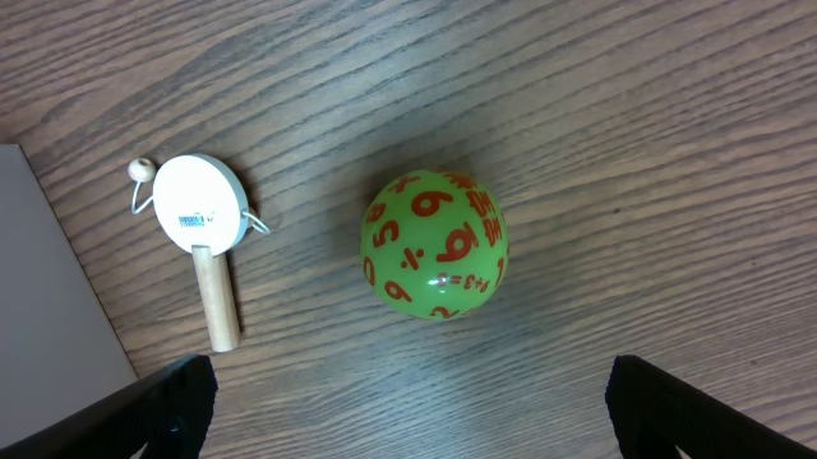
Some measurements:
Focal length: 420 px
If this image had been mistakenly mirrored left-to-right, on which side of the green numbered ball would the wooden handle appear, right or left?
right
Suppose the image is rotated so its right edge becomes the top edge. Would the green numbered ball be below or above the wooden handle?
above
